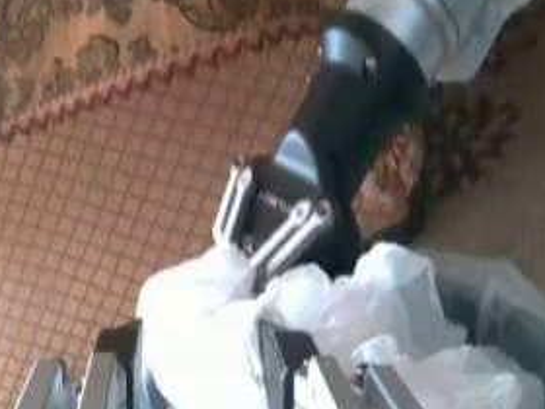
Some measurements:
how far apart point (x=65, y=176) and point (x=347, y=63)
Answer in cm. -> 63.1 centimeters
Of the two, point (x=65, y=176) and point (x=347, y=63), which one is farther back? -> Point (x=65, y=176)
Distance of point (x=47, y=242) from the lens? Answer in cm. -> 95.2 centimeters
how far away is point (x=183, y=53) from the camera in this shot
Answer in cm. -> 66.4 centimeters
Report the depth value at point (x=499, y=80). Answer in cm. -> 114.8 centimeters
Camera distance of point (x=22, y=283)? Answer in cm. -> 97.4 centimeters
